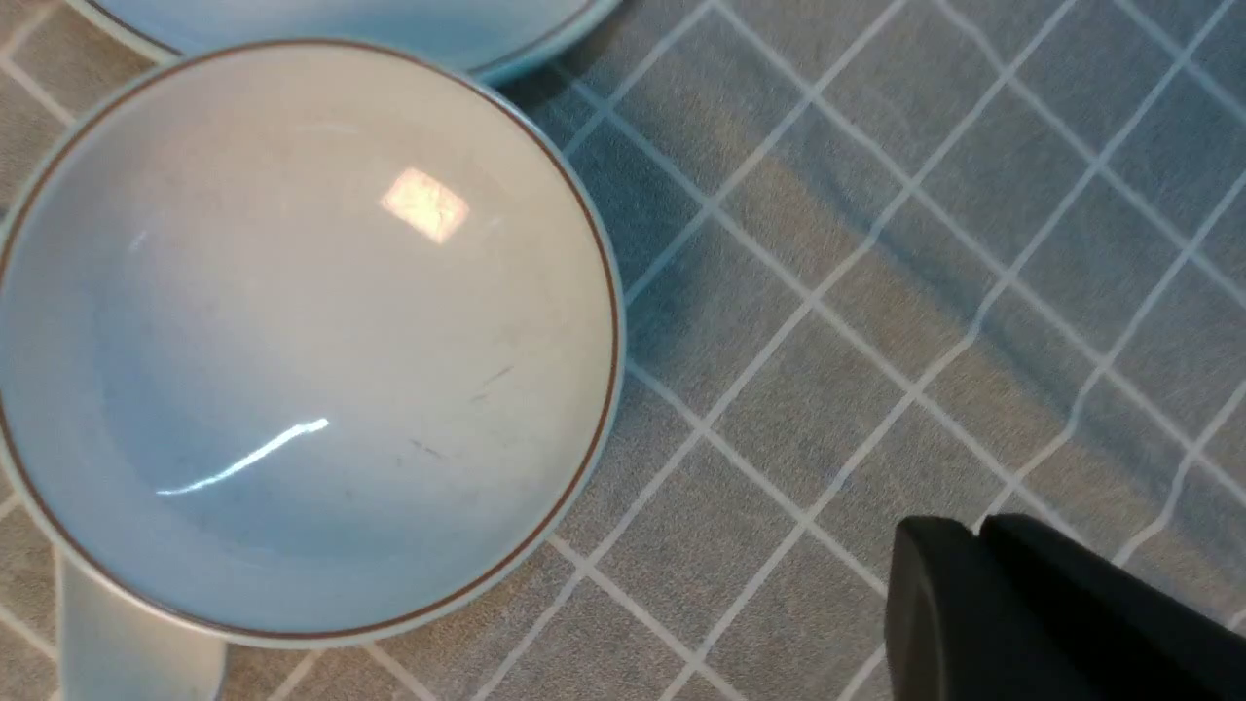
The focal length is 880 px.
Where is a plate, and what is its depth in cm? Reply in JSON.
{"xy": [313, 310], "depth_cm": 22.3}
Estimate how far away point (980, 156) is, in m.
0.262
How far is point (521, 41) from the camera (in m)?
0.227
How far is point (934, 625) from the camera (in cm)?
9.6
